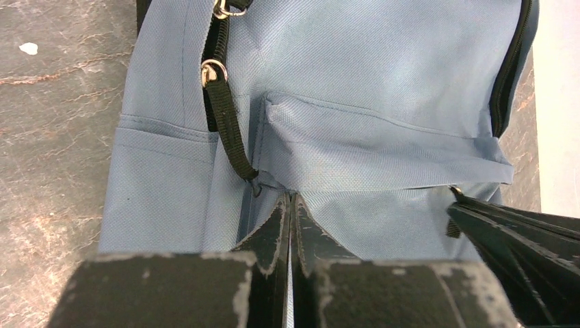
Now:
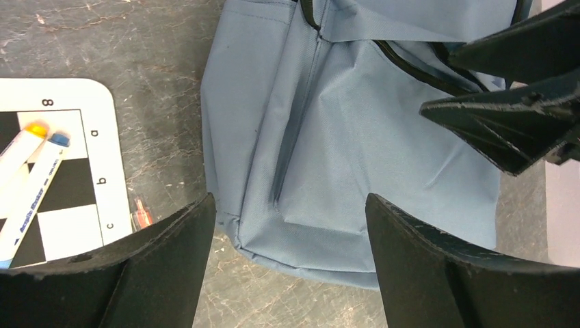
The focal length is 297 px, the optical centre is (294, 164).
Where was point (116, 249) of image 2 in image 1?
on the gripper
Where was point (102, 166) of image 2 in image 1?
out of view
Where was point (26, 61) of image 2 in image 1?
out of view
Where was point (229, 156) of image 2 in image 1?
out of view
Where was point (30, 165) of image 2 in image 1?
out of view
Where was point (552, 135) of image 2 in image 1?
moved
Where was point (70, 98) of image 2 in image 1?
out of view
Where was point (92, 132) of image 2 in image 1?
out of view
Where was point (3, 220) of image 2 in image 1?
out of view
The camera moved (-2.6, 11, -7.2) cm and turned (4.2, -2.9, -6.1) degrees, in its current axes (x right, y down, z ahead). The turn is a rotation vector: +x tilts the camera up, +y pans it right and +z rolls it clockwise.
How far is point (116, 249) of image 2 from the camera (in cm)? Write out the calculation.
Same point in image 1: it moves with the camera, so can't triangulate
Depth ~ 8.2 cm
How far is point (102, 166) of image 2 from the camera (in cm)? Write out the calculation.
Same point in image 1: out of view, so can't triangulate
Depth ~ 23.1 cm
